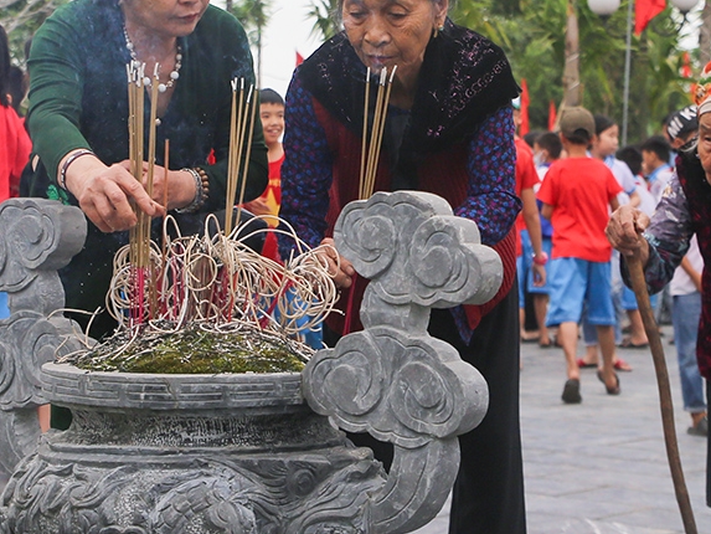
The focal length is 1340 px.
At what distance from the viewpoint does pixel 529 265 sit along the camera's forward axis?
11707mm

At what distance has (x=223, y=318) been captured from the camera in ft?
7.93

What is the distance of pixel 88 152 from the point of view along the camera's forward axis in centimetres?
248

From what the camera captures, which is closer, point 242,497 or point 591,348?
point 242,497

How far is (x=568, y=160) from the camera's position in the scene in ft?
29.7

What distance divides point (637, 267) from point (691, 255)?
3.83 metres

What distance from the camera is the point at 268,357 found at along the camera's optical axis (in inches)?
92.7

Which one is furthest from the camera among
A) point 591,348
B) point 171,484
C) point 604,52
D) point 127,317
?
point 604,52

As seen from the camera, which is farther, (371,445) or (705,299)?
(705,299)

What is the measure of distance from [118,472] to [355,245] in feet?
1.75

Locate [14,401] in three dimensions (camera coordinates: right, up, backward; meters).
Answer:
(-0.68, -0.27, -2.66)

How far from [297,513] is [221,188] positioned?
828mm

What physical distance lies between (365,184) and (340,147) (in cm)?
41

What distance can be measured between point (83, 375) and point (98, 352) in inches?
7.3

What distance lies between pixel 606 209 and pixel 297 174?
20.7 ft

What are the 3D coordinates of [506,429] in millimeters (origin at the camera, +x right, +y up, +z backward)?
(351, -375, -3134)

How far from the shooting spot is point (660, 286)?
156 inches

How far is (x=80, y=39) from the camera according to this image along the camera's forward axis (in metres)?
2.76

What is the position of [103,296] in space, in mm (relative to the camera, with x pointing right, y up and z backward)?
(-552, -64, -2922)

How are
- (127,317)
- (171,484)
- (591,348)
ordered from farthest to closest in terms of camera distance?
(591,348), (127,317), (171,484)

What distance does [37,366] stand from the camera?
2624 mm

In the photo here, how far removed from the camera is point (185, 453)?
2.18 metres
